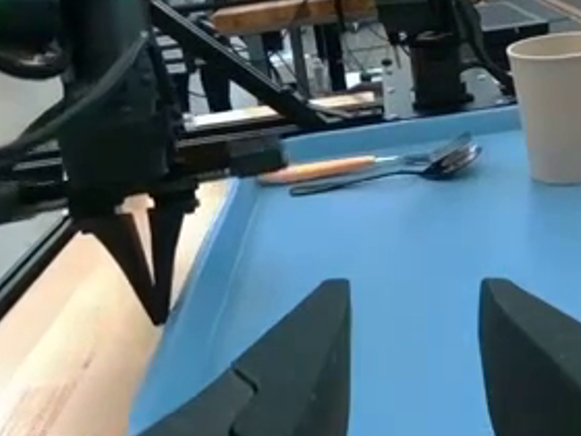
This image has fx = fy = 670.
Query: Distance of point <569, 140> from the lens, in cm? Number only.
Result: 48.1
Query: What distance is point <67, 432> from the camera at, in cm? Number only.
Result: 36.7
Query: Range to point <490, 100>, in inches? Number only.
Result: 26.8
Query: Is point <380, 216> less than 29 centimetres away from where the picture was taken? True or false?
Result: false
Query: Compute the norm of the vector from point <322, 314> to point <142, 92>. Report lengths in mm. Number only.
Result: 294
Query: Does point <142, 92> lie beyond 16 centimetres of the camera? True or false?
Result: true
